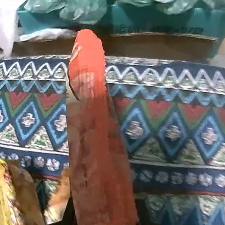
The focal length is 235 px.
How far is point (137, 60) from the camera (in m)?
0.227
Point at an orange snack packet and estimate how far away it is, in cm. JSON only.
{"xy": [104, 190], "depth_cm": 8.0}
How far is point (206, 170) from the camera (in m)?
0.204
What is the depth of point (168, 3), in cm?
24.9
